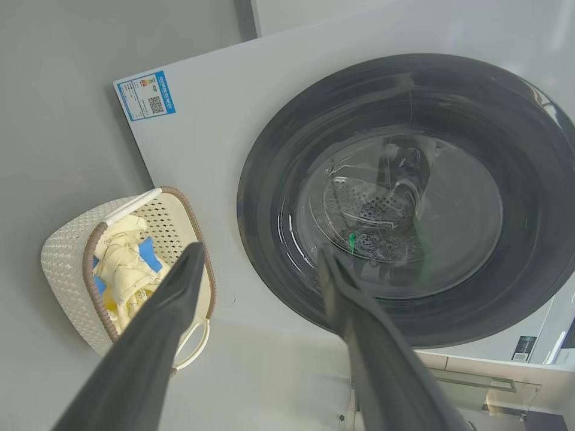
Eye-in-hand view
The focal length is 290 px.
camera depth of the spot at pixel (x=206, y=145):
454 mm
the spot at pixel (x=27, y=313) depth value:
382 mm
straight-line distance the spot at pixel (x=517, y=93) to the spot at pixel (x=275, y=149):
289 mm
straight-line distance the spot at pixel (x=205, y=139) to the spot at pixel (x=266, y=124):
103 mm
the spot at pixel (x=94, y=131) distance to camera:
489 mm
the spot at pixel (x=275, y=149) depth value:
427 mm
